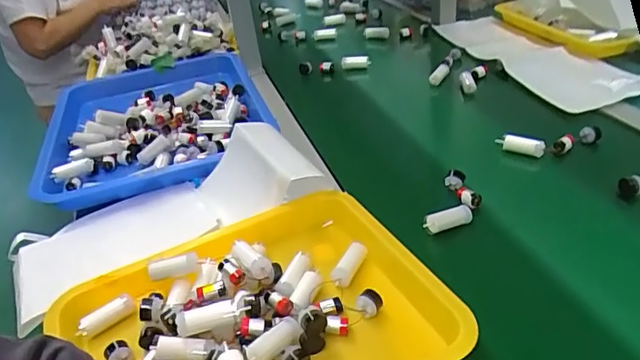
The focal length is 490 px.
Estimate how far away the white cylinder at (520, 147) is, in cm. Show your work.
Edge pixels: (494, 139), (544, 150)
Physical size: about 6.7 cm
Size in pixels = sqrt((544 - 494)^2 + (150 - 139)^2) = 51 px
Depth = focal length * physical size / size in pixels = 490 * 6.7 / 51 = 64.4 cm
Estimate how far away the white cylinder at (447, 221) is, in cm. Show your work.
Edge pixels: (423, 227), (472, 211)
Physical size: about 5.6 cm
Size in pixels = sqrt((472 - 423)^2 + (227 - 211)^2) = 52 px
Depth = focal length * physical size / size in pixels = 490 * 5.6 / 52 = 52.8 cm
